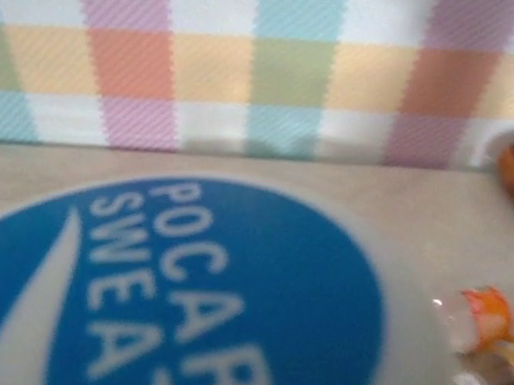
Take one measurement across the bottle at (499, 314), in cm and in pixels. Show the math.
Real size ≈ 5.1 cm
Edges: (488, 285), (508, 338)
Apparent size = √((508 − 488)² + (338 − 285)²) = 57 px
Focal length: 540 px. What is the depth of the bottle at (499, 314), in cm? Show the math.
Distance = focal length × real size ÷ apparent size = 540 × 5.1 ÷ 57 = 48.3 cm
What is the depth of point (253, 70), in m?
0.589
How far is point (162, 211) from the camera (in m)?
0.086
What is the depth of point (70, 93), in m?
0.621
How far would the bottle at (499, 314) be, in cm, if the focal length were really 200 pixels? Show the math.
Distance = focal length × real size ÷ apparent size = 200 × 5.1 ÷ 57 = 17.9 cm
